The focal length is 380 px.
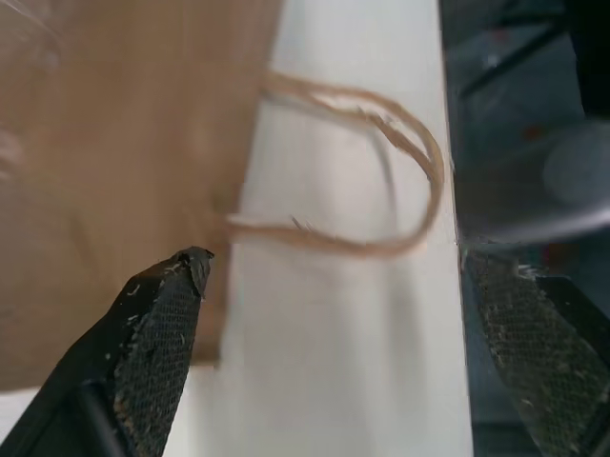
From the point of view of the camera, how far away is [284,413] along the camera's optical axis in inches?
6.62

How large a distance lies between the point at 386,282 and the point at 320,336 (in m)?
0.038

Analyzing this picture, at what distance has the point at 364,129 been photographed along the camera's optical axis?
0.175 m

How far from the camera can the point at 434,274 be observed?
168mm

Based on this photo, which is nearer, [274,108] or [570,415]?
[570,415]

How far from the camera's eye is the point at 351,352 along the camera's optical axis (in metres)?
0.168

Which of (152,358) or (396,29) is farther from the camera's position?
(396,29)

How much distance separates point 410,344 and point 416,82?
120mm

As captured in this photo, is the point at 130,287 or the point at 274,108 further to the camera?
the point at 274,108

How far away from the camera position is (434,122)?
0.172 m

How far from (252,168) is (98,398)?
0.435 feet

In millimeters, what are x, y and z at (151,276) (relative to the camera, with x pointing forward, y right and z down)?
(78, -32, 9)

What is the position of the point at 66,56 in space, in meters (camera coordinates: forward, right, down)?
(0.192, -0.124, -0.092)

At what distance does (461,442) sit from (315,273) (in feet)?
0.315

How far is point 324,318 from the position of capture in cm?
17.0

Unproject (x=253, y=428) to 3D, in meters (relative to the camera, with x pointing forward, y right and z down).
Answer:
(0.169, -0.024, 0.088)

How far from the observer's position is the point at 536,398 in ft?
0.240

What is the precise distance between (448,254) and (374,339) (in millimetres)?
50

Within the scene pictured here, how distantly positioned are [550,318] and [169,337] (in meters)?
0.073

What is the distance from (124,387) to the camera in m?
0.059

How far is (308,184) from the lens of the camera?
0.574 feet
